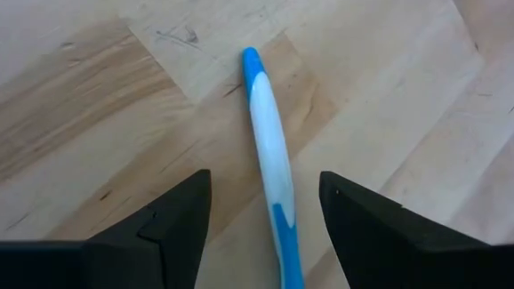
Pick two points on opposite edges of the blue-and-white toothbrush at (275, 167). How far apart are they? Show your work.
Real size ≈ 1.1 cm
Endpoints: (261, 170), (289, 165)
Size in the image = √((289 - 261)² + (170 - 165)²) = 28 px
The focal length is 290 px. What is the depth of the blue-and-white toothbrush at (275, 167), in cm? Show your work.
Depth = focal length · real size / size in the image = 290 · 1.1 / 28 = 11.4 cm
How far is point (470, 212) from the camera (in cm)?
16.0
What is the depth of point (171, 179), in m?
0.11
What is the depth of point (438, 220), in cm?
15.2
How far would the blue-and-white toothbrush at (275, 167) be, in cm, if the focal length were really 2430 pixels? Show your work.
Depth = focal length · real size / size in the image = 2430 · 1.1 / 28 = 95.5 cm
